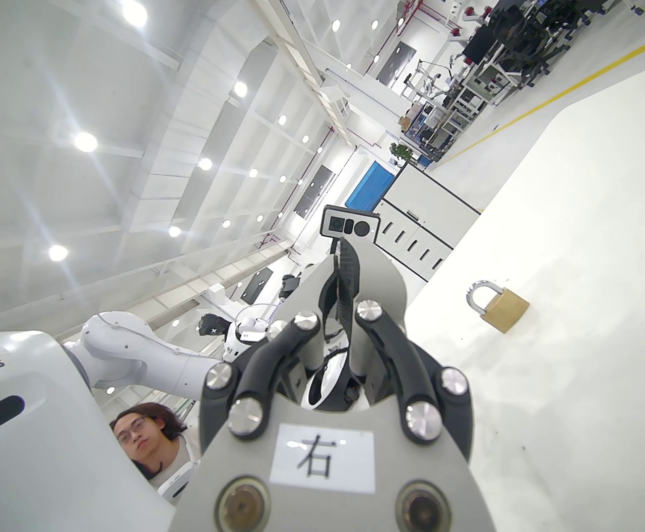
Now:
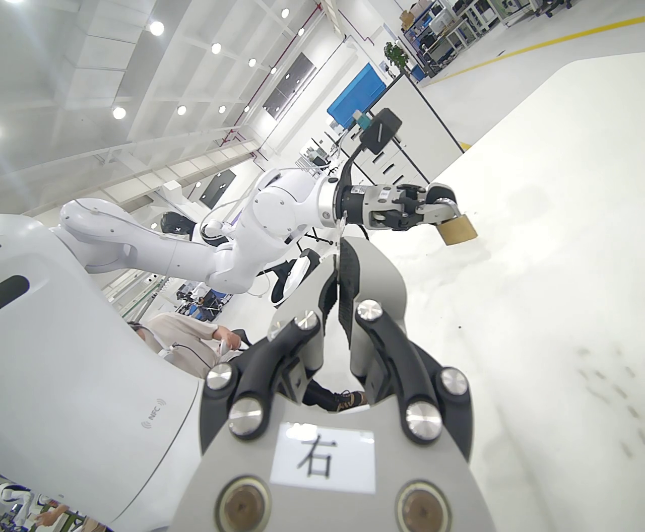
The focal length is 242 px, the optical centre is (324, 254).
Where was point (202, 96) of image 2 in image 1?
[243, 210]
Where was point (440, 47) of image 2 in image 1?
[439, 137]
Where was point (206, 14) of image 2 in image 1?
[243, 150]
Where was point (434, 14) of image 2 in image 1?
[427, 113]
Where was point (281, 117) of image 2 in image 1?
[310, 217]
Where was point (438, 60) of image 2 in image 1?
[439, 147]
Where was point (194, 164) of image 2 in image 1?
[236, 267]
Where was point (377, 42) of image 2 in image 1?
[383, 145]
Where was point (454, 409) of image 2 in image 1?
on the gripper
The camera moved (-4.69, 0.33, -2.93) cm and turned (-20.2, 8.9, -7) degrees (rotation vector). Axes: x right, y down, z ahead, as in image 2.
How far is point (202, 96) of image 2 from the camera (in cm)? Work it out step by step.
Match in image 1: (243, 210)
Lens distortion: too large to triangulate
Estimated depth: about 440.5 cm
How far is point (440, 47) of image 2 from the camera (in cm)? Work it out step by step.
Match in image 1: (439, 137)
Lens distortion: too large to triangulate
Estimated depth: about 468.9 cm
